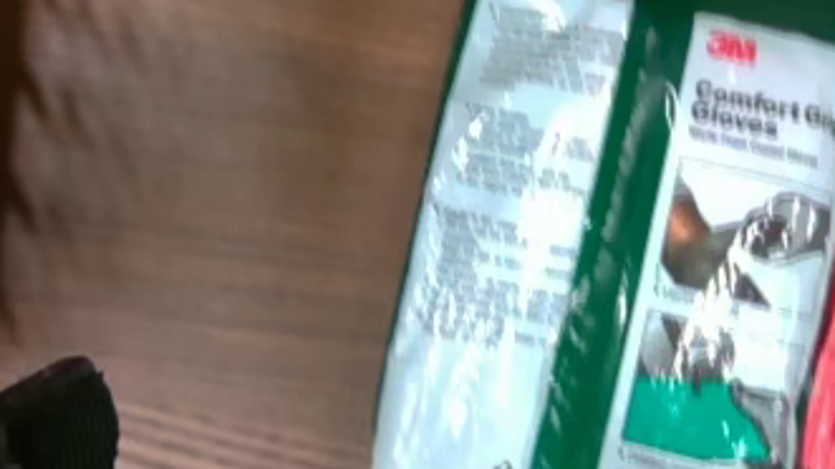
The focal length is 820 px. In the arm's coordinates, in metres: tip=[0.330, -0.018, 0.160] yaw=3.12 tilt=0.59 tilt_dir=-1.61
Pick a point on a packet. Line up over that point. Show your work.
Packet: pixel (644, 177)
Where the gripper would land: (531, 292)
Error right in the picture ≈ 0.034 m
Error up in the picture ≈ 0.036 m
Picture right, in the arm's axes = (cos(yaw), sin(yaw)) = (cos(3.12), sin(3.12)) = (-1.000, 0.022)
Picture up, in the arm's axes = (-sin(yaw), cos(yaw)) = (-0.022, -1.000)
Move = error right · picture right + error up · picture up = 0.034 · (-1.000, 0.022) + 0.036 · (-0.022, -1.000) = (-0.035, -0.035) m
Target = tip + move = (0.330, -0.018) + (-0.035, -0.035) = (0.295, -0.053) m
Distance to move = √((-0.035)² + (-0.035)²) = 0.049 m
Lined up before the move (within 0.02 m)? 0.049 ≥ 0.02, so no
